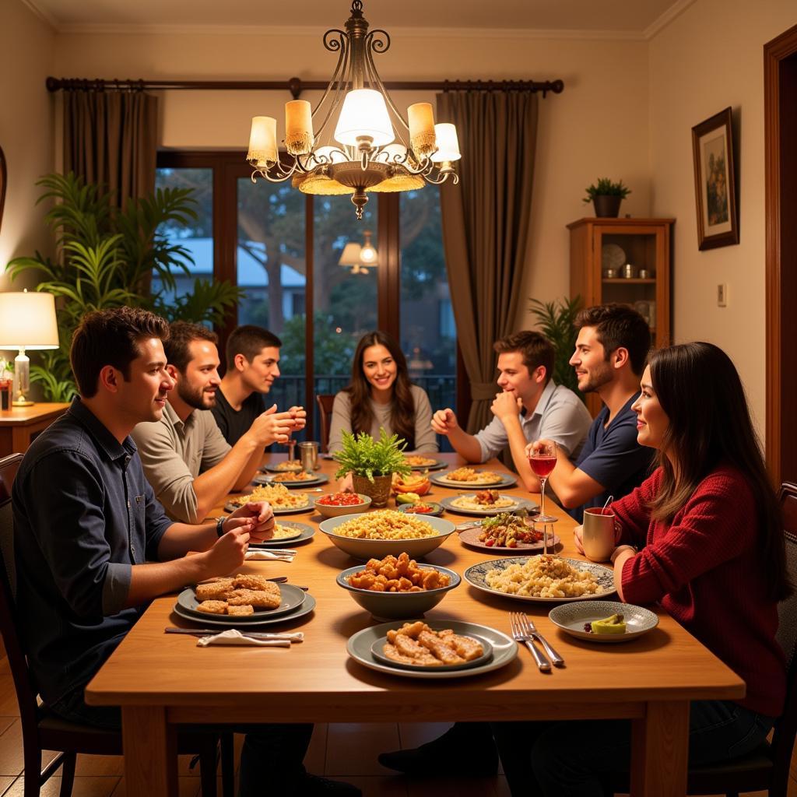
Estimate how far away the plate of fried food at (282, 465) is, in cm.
344.3
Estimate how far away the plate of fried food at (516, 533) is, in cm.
213.9
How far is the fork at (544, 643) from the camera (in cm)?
147.7
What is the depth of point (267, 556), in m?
2.02
